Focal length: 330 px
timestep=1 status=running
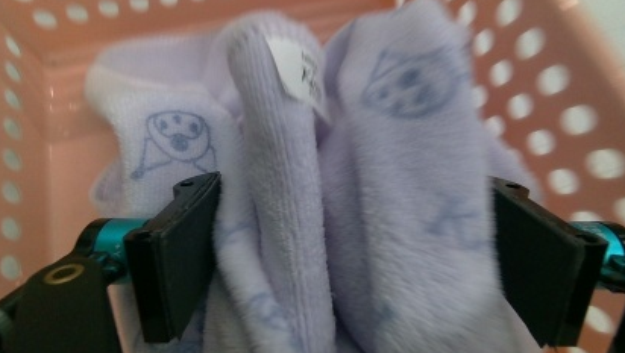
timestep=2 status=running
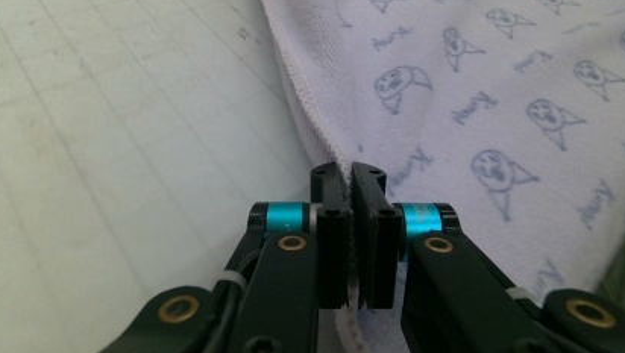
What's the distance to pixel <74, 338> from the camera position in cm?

8.6 cm

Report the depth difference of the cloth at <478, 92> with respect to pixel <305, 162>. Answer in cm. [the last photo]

5.0 cm

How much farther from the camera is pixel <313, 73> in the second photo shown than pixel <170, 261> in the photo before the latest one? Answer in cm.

6.5 cm

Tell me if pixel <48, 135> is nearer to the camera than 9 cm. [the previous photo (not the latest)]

no

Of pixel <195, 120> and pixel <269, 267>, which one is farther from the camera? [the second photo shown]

pixel <195, 120>

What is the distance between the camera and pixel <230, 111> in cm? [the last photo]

13.6 cm

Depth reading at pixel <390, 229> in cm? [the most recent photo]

7.6 cm

